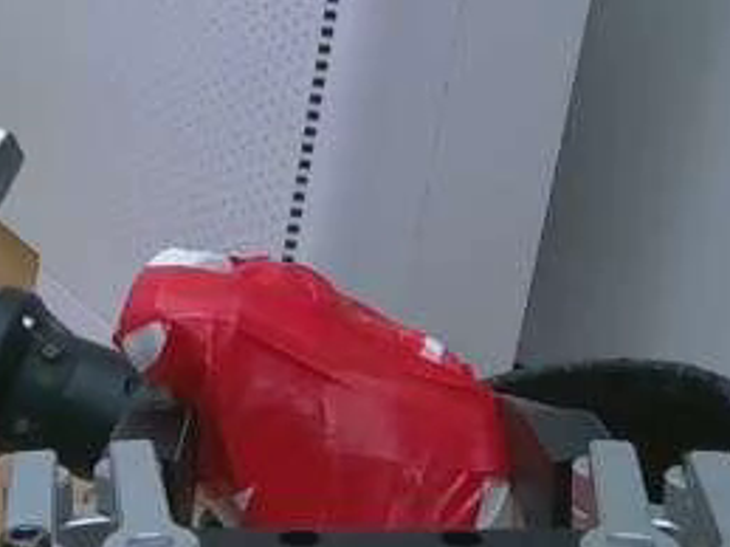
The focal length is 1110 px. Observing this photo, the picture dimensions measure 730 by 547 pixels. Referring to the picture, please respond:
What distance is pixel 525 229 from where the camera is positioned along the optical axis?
1073 mm

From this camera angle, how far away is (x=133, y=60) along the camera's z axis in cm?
116.0

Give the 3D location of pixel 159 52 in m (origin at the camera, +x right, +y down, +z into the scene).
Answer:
(-0.212, -0.228, 1.110)

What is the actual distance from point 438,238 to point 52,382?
63.6 centimetres

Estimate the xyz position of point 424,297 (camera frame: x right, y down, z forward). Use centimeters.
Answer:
(5.3, 2.1, 101.3)

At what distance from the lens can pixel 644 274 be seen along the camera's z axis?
1.31 m

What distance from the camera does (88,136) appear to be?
1258 millimetres

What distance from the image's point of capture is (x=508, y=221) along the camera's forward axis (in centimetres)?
105.4

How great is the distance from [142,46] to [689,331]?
679 millimetres

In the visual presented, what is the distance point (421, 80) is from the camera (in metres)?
0.93

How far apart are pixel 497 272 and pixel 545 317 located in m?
0.39

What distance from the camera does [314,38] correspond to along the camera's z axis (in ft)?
2.94

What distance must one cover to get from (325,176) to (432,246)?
14.1 centimetres

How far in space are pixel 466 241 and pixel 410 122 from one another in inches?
5.60

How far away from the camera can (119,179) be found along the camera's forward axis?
118.5cm

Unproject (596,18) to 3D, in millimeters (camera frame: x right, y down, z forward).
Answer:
(283, -314, 1350)

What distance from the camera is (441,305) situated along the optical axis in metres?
1.03
